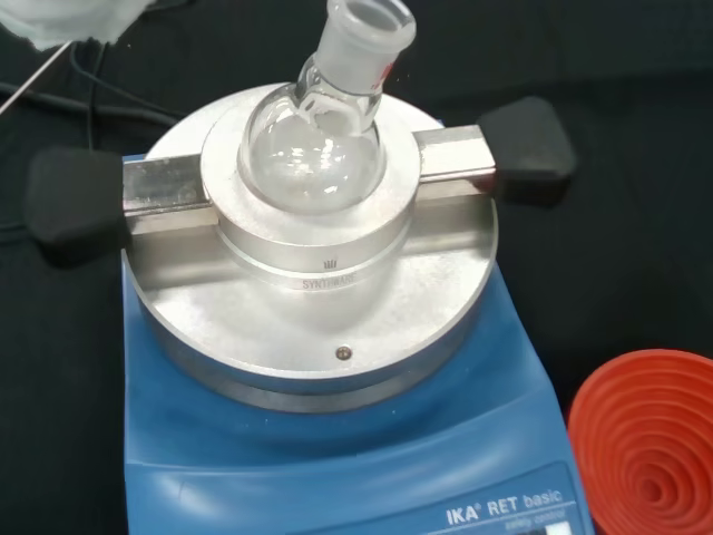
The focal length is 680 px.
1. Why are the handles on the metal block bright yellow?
The handles aren't yellow; they are black.
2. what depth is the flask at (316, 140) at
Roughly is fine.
I'd say 224 mm.
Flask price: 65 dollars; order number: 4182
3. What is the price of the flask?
65 dollars
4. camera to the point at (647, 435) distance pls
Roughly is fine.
Approximately 294 mm.
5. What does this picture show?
A round-bottomed glass flask sits in a metal holder on top of a blue IKA RET basic lab device.
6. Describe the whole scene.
A blue lab device labelled IKA RET basic stands on a black surface, with a silver metal block on top that has a black handle on each side. A clear round-bottomed glass flask rests in the middle of the block. A red ringed object is at the lower right, and part of something pale shows at the upper left.
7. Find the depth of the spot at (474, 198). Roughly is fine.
The camera is 262 mm from the spot at (474, 198).
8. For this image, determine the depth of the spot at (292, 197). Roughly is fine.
It's about 227 mm away.
